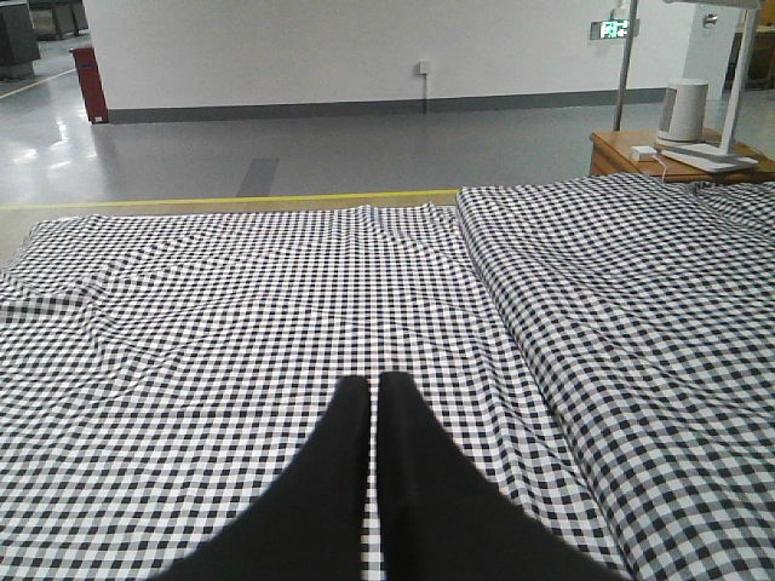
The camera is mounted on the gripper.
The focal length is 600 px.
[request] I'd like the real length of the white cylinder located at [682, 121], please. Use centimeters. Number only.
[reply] 18.3
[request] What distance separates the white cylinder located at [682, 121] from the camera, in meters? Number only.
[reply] 1.831
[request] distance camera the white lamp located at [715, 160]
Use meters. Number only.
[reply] 1.680
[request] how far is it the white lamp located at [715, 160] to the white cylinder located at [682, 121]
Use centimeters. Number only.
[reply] 20.9
